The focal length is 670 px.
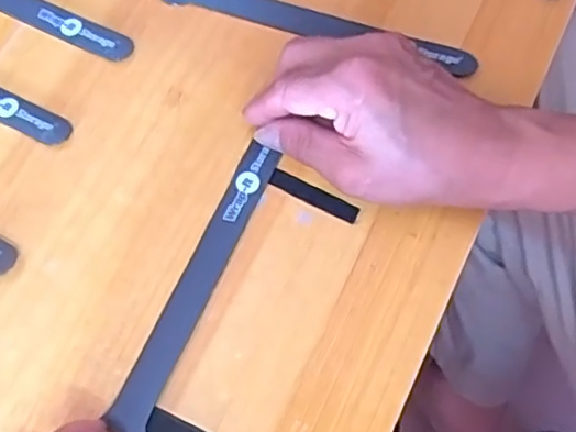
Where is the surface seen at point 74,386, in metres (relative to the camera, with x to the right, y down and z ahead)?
(-0.106, 0.084, 0.329)

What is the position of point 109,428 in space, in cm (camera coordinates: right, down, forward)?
(-8.6, 10.3, 32.2)

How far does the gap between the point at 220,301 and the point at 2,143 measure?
0.515ft

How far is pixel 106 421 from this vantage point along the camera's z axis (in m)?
0.32

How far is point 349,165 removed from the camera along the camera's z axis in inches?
13.05

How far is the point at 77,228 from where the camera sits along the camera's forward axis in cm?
35.9

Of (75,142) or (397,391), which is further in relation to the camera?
(75,142)

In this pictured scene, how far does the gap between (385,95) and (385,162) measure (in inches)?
1.28

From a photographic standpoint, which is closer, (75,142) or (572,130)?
(572,130)

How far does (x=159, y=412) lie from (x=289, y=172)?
144 millimetres

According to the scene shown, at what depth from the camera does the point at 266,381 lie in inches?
12.99

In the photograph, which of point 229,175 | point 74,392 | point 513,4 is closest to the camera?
point 74,392

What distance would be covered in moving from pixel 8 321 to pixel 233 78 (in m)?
0.18

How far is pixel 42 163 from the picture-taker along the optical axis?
14.65 inches

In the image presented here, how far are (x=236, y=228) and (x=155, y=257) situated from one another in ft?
0.15

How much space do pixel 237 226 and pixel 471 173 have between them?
0.12 m

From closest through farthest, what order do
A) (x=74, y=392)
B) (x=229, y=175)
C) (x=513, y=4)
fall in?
(x=74, y=392)
(x=229, y=175)
(x=513, y=4)

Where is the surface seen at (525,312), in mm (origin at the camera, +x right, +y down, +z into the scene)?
(195, 79, 559)

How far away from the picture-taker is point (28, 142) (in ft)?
1.23

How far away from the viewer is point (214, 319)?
343 mm

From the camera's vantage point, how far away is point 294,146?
0.36 meters

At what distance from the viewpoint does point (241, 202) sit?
14.24 inches

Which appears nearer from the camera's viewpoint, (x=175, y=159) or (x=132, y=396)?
(x=132, y=396)
